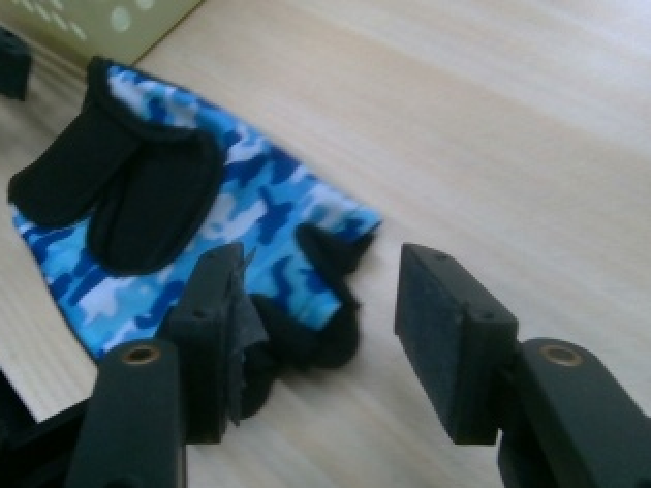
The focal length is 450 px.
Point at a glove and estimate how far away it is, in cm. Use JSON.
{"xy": [160, 183], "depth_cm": 14.1}
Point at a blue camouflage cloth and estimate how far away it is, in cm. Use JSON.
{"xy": [273, 197], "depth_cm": 14.0}
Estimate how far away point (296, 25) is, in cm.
20.1
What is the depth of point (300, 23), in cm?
20.1
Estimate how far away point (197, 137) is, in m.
0.137
